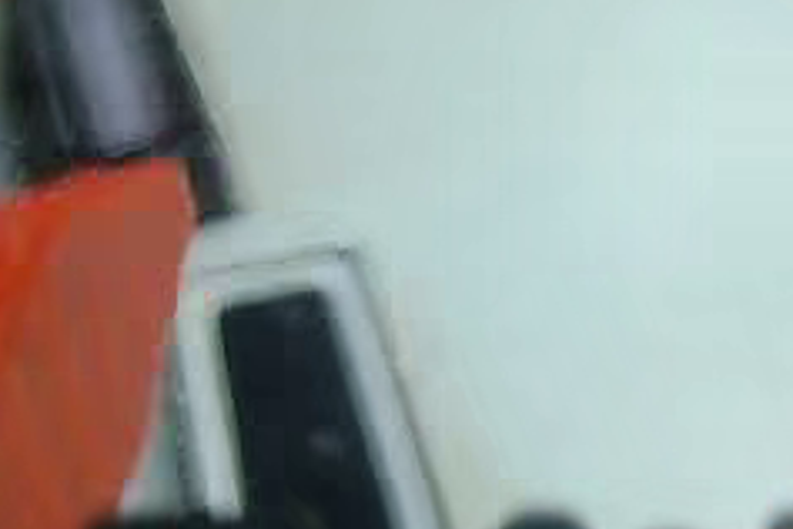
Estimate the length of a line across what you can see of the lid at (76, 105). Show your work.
True size ≈ 5.0 cm
Opposite edges: (3, 126), (194, 74)
Apparent size = √((194 − 3)² + (126 − 74)²) = 198 px
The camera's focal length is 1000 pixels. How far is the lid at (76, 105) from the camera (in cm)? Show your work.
Depth = focal length × true size / apparent size = 1000 × 5.0 / 198 = 25.3 cm
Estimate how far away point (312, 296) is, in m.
0.241
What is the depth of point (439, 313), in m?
0.260
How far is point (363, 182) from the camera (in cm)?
28.8
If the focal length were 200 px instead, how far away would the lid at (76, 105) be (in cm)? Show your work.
Depth = focal length × true size / apparent size = 200 × 5.0 / 198 = 5.1 cm
